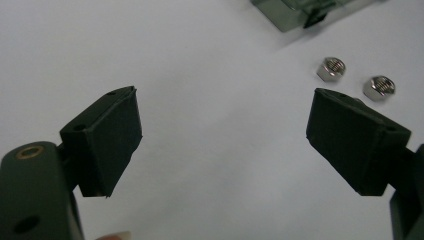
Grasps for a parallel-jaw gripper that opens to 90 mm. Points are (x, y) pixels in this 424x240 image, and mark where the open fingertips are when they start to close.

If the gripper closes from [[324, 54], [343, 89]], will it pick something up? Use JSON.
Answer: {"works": true}

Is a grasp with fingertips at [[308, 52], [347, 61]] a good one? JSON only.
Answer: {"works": false, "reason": "slips"}

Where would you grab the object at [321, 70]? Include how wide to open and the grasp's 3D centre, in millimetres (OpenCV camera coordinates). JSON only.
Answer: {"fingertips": [[309, 59], [349, 85]], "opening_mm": 45, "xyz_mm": [114, -47, 211]}

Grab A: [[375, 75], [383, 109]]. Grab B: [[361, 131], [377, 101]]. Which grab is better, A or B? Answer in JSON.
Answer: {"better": "A", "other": "finger_hits_object"}

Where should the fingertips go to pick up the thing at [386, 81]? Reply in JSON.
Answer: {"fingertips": [[356, 74], [395, 108]]}

